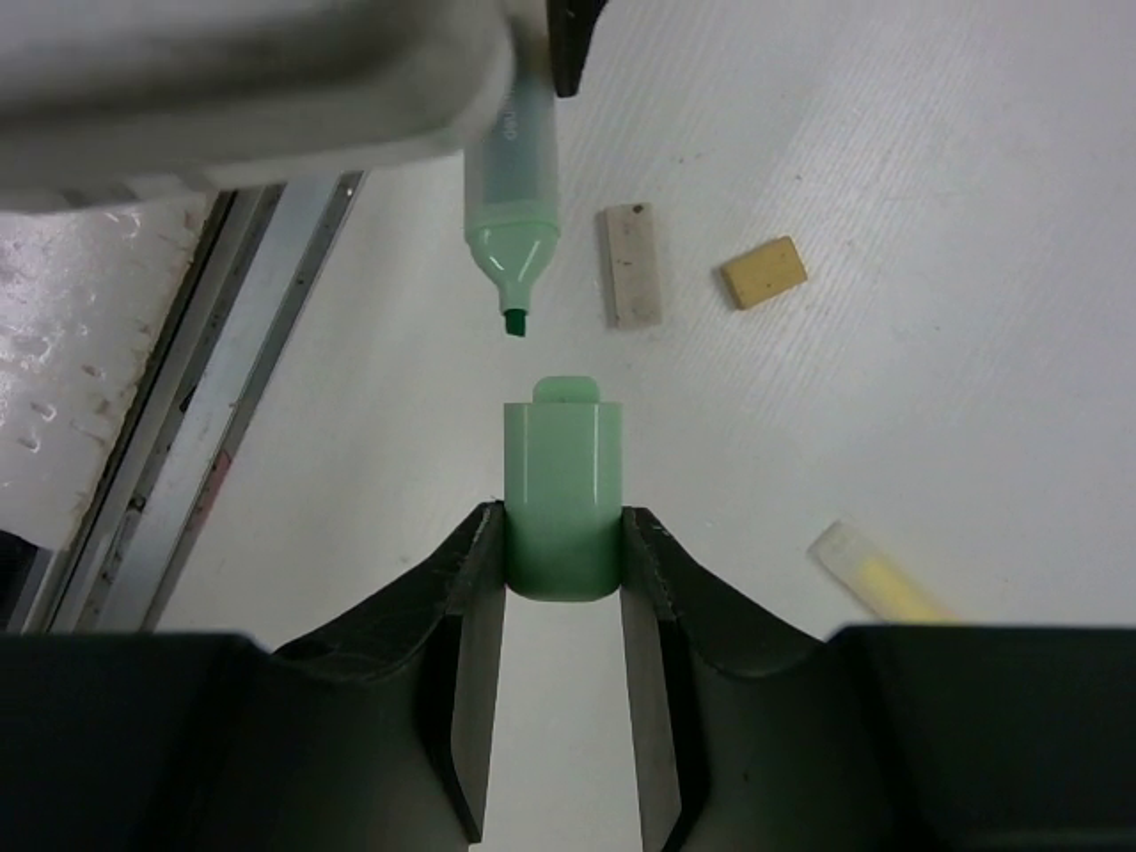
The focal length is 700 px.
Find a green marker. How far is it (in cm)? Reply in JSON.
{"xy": [510, 167], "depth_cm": 17.0}
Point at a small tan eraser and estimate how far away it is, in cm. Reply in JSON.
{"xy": [771, 270], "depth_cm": 31.2}
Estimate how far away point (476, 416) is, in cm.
32.8
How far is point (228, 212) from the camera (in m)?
0.33
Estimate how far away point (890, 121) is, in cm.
31.5
